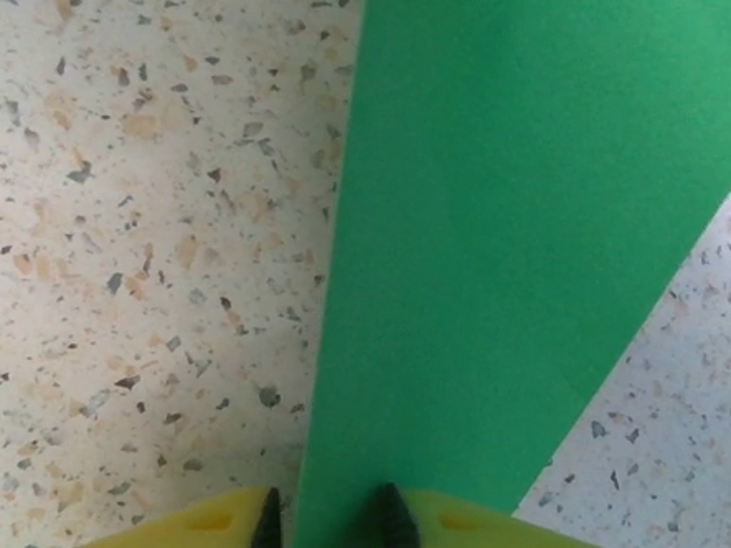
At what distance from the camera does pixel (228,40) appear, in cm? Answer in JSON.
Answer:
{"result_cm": 10.3}
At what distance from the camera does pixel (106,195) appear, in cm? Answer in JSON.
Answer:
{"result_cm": 9.6}
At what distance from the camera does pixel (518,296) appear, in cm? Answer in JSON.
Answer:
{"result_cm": 12.4}
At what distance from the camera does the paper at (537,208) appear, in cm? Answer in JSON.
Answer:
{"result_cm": 12.4}
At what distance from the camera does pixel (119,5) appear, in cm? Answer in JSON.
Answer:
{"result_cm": 9.6}
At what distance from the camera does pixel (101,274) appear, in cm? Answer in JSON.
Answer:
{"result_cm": 9.6}
